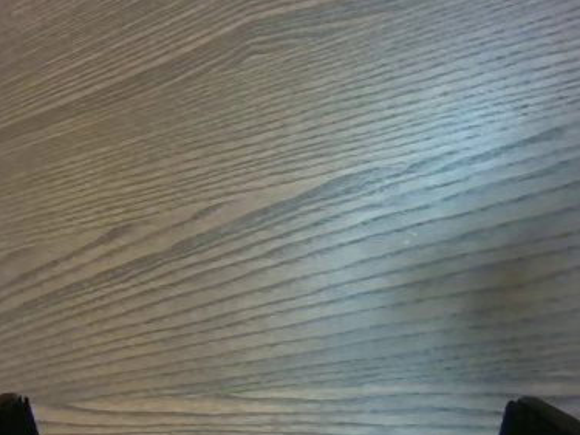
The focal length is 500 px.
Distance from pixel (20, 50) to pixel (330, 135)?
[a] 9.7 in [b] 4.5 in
a
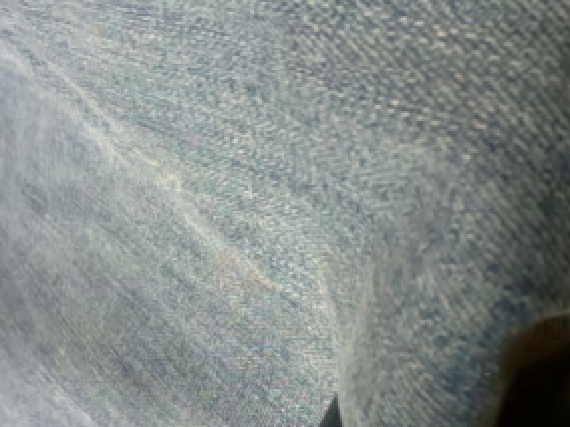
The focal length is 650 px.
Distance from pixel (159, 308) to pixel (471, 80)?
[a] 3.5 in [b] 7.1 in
a
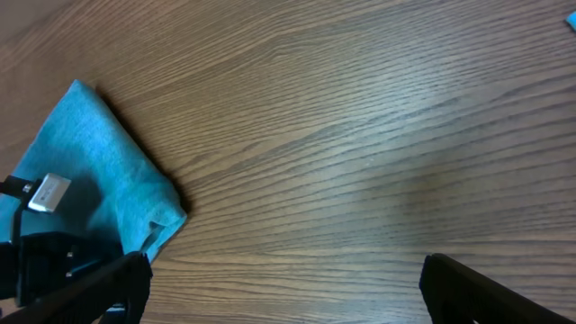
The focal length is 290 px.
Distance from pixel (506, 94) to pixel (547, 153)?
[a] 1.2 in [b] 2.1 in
b
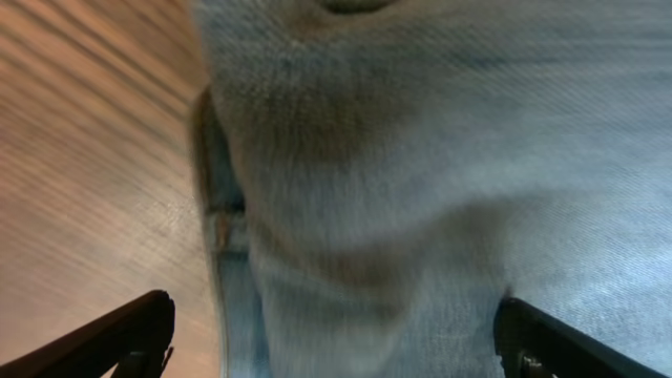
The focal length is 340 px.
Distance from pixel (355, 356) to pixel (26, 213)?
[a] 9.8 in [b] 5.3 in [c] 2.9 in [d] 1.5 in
b
